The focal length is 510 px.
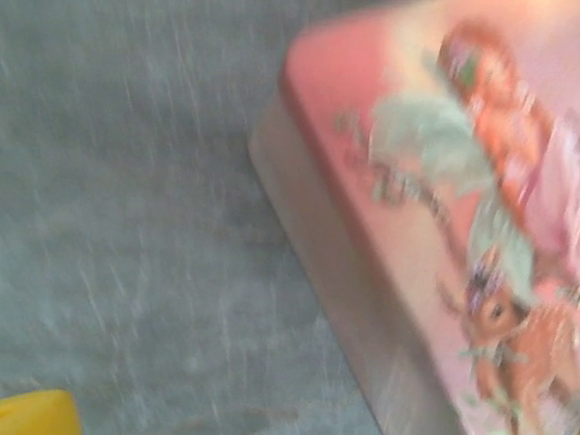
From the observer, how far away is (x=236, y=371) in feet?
0.73

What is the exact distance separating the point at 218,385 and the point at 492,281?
123 millimetres

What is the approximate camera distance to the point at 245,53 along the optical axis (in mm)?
254

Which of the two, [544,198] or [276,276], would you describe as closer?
[544,198]

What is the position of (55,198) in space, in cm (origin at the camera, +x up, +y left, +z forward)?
(0.8, 9.8, 21.8)

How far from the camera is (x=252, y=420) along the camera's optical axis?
0.22 metres

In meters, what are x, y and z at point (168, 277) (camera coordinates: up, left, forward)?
(-0.026, 0.052, 0.223)

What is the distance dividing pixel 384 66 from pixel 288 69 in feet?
0.11

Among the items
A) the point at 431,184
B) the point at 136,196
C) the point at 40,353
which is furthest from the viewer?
the point at 136,196

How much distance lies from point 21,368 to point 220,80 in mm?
151

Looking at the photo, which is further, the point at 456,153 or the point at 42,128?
the point at 42,128

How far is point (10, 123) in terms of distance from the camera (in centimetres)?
21.9

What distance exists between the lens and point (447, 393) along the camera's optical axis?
0.15m

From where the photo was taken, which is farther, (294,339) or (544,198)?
(294,339)

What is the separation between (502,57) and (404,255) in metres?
0.09

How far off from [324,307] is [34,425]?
0.16 metres

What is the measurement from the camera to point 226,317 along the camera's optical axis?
0.23m

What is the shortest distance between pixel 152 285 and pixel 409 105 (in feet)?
0.43

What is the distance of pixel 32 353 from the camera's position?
0.668 ft

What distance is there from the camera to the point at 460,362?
156 millimetres

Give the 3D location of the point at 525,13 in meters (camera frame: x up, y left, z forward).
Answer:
(0.081, -0.093, 0.195)

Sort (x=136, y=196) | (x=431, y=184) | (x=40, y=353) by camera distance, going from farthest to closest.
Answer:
(x=136, y=196) > (x=40, y=353) > (x=431, y=184)

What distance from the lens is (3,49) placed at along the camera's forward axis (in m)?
0.23
